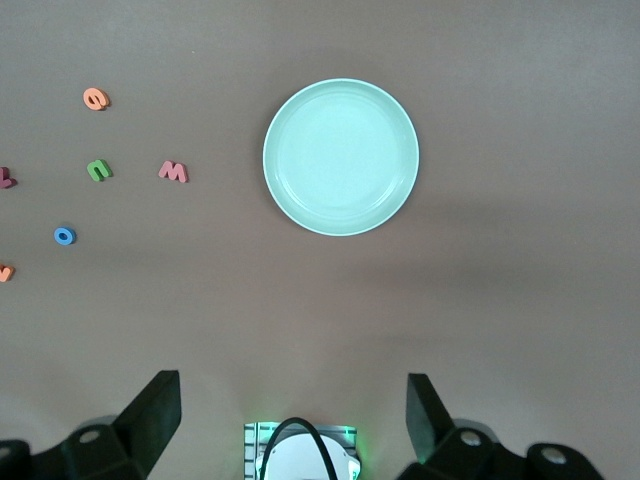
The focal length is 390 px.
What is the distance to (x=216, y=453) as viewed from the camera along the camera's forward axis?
695mm

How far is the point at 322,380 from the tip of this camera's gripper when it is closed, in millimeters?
507

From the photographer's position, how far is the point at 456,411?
0.671m

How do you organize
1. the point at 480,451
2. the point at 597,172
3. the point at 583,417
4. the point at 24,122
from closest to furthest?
the point at 480,451, the point at 24,122, the point at 597,172, the point at 583,417

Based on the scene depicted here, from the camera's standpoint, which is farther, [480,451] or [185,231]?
[185,231]

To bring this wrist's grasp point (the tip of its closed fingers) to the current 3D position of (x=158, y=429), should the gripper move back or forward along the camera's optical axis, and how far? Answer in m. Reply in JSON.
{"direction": "back", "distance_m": 0.034}

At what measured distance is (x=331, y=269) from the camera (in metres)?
0.571

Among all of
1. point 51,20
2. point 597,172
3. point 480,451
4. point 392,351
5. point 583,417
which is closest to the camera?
point 480,451

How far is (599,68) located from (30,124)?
72.5 cm

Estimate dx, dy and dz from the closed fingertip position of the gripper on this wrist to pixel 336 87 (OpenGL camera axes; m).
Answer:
(0.028, 0.247, -0.305)

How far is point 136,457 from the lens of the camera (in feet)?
0.379

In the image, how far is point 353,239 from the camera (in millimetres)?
555

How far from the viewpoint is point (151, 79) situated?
1.560ft

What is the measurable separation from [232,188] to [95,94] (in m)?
0.200

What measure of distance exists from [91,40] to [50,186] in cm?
19.9

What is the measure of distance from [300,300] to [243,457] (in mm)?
342

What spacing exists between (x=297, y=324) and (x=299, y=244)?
13.3cm

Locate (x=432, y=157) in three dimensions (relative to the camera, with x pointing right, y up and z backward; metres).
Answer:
(0.147, 0.112, -0.516)

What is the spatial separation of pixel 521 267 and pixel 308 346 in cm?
34.7

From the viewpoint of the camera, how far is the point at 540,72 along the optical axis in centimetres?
48.1

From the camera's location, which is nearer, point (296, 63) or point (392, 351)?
point (296, 63)

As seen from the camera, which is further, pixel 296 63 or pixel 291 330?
pixel 291 330

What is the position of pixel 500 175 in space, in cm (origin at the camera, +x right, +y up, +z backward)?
(24.3, 9.0, -52.6)

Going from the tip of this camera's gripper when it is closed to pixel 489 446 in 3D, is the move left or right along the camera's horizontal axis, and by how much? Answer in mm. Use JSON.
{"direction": "right", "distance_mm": 55}

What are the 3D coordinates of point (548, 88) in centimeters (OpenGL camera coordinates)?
(28.8, 19.5, -48.8)

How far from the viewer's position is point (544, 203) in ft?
1.778

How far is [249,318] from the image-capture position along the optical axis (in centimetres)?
59.7
